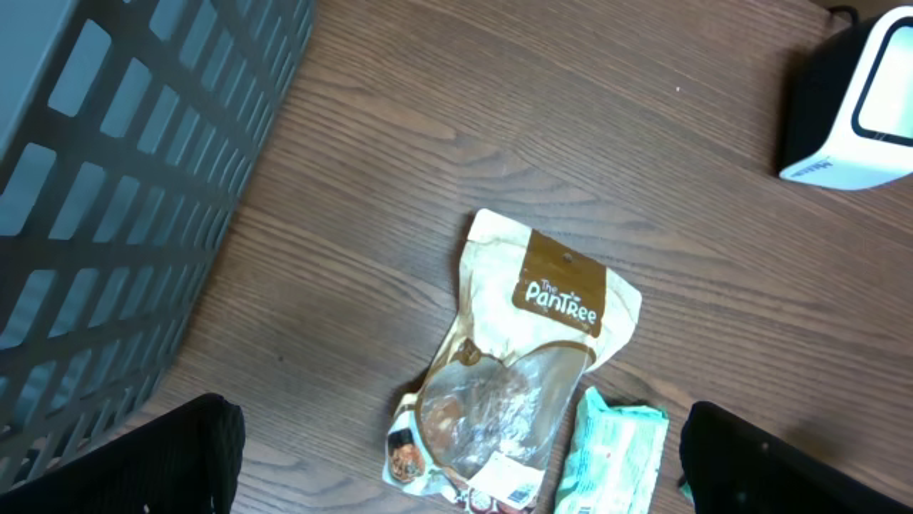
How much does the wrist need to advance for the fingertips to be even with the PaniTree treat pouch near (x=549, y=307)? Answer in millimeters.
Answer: 211 millimeters
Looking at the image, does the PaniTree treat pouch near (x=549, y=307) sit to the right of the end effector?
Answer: yes
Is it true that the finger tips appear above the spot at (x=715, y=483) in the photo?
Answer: yes
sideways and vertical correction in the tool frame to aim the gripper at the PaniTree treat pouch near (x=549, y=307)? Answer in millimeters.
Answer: right 65 millimeters and down 105 millimeters
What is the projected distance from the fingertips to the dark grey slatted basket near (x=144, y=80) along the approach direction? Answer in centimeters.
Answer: 10.4 centimeters
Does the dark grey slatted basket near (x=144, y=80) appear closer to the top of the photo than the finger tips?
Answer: yes
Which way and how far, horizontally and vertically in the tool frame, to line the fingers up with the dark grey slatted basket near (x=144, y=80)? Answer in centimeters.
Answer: left 11.2 centimeters and up 5.7 centimeters
